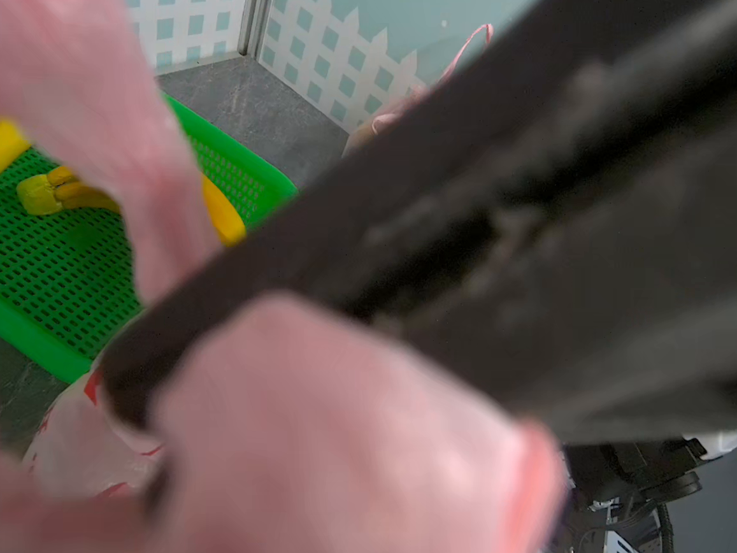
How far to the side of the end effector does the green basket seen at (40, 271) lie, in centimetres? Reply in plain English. The TCP must translate sideways to align with the green basket, by 29.0cm left.
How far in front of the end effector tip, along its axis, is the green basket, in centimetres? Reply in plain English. For the fingertips to be even with the green basket, the arm must advance 28.1cm.
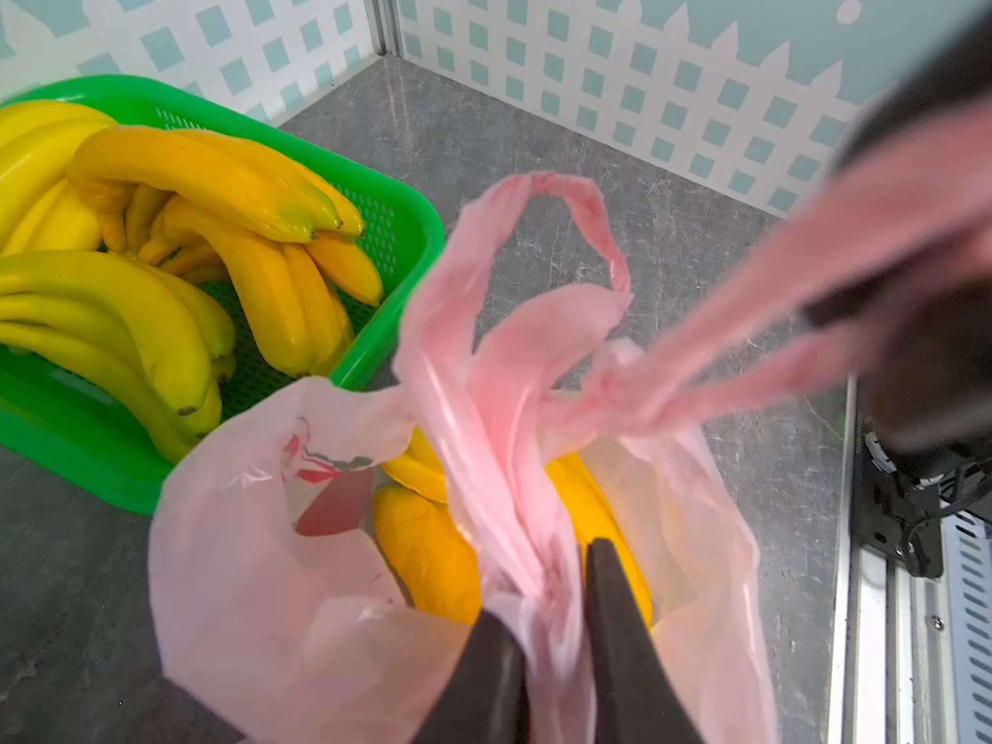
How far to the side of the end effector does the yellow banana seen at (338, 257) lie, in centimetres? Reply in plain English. The TCP must translate sideways to align with the yellow banana seen at (338, 257), by 17.7cm left.
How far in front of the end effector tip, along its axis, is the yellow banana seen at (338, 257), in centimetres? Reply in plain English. For the fingertips to be even with the yellow banana seen at (338, 257), the arm must advance 28.8cm.
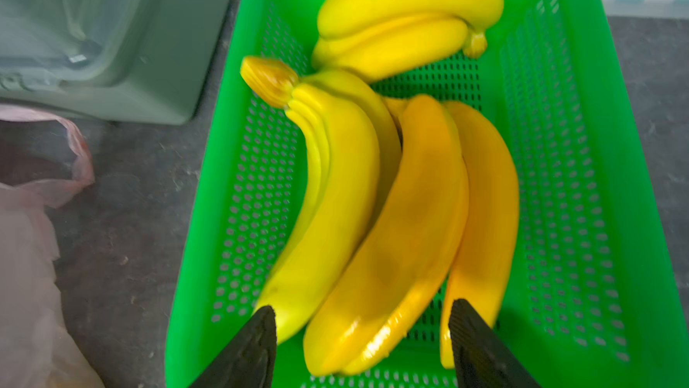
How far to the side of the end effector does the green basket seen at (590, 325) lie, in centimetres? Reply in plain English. The TCP must translate sideways to align with the green basket, by 13.7cm right.
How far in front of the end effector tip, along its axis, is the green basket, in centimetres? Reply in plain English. For the fingertips to be even with the green basket, the arm must advance 4.1cm.
